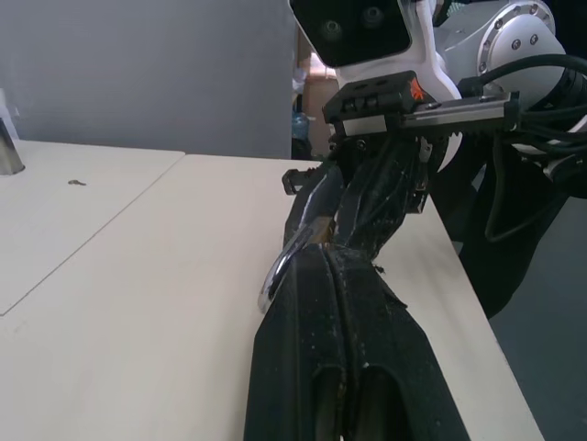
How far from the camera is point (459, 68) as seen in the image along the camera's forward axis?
213 mm

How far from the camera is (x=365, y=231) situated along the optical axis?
0.376ft

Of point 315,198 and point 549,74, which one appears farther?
point 549,74

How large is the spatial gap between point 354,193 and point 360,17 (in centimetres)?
6.7

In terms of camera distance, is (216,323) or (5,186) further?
(5,186)

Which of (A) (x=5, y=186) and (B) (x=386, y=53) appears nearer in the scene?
(B) (x=386, y=53)

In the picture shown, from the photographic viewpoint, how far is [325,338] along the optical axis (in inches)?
2.43

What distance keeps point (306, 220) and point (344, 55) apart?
75 millimetres

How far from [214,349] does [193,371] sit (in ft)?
0.07

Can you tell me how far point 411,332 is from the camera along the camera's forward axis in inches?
2.56

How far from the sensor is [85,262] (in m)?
0.34

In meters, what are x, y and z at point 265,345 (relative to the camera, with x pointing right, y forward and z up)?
(-0.005, 0.065, -0.022)

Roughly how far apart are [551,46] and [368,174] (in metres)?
0.18

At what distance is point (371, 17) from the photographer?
0.430 ft

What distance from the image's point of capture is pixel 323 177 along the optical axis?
14.1cm

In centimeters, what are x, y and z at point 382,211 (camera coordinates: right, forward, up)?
(3.0, 12.3, 0.3)

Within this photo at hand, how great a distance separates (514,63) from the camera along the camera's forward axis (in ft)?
0.64

